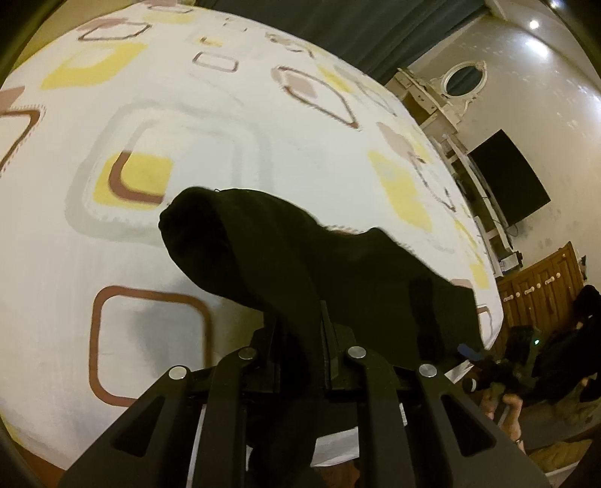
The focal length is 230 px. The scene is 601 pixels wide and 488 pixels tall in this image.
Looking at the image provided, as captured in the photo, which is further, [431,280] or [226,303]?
[431,280]

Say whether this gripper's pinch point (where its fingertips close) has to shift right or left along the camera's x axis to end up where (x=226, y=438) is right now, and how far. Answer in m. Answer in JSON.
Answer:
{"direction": "left", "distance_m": 0.018}

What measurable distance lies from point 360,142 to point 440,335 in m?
0.443

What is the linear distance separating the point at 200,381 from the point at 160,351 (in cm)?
11.2

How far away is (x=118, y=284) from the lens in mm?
143

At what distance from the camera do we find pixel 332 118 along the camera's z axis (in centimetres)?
48.3

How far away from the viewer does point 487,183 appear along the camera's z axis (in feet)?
5.059

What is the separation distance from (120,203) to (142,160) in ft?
0.206

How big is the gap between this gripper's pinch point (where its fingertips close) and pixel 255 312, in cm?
8.5

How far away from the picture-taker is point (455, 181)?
5.665 ft

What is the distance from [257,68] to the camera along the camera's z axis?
43.6 centimetres

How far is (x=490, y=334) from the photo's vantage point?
512 millimetres

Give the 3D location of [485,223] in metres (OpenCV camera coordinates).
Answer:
(1.536, -0.217, 1.496)

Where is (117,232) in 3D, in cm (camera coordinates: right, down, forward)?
(-16.8, -1.5, 15.8)

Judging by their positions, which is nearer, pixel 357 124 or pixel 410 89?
pixel 357 124

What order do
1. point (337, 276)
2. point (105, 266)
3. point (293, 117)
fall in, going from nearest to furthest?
point (105, 266) → point (337, 276) → point (293, 117)

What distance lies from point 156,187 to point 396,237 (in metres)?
0.373

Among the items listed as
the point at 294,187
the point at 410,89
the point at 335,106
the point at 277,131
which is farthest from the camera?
the point at 410,89

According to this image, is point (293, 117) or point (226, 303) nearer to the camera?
point (226, 303)

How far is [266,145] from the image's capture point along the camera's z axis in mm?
311

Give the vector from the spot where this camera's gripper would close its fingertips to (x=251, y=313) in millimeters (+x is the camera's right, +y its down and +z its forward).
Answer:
(-47, 23, 68)

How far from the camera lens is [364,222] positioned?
351 mm

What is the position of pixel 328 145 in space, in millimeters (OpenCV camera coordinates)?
(47, -196, 405)

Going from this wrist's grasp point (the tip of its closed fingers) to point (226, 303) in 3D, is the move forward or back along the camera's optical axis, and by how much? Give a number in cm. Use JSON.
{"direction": "forward", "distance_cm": 5.9}

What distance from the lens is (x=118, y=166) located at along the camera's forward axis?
179mm

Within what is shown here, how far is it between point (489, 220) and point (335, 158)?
1838 millimetres

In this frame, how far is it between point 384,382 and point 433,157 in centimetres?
119.1
